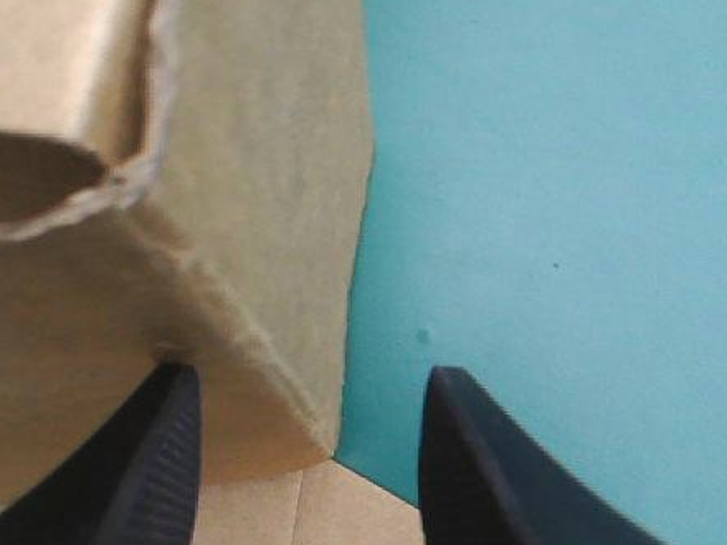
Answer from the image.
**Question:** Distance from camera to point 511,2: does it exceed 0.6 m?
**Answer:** no

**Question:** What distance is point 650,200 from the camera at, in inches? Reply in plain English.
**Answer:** In this image, the depth of point 650,200 is roughly 10.2 in.

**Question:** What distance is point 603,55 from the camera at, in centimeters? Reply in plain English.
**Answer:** Point 603,55 sits 26.8 cm from the camera.

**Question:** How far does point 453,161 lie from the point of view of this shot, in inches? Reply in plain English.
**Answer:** Looking through the camera, point 453,161 is about 10.4 in away.

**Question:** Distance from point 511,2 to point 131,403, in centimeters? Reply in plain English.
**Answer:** From point 131,403 to point 511,2 it is 21.6 cm.

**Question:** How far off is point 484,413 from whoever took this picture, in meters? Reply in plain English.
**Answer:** The distance from the camera to point 484,413 is 0.106 m.

